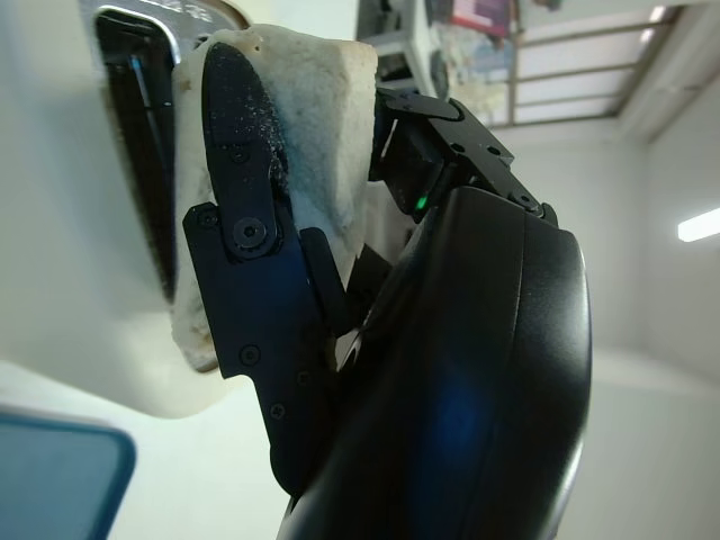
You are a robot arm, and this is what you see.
- distance from camera to the bread @ (305, 147)? Round it. Answer in a sentence.
- In camera coordinates, the bread @ (305, 147) has a depth of 0.1 m.
- what is distance of the surface at (72, 162) to the camera
Round it. Answer in a sentence.
- The z-distance from the camera to the surface at (72, 162) is 0.1 m.
- Report the depth value at the surface at (534, 138). Round it. Answer in a sentence.
- In this image, the depth of the surface at (534, 138) is roughly 4.5 m.
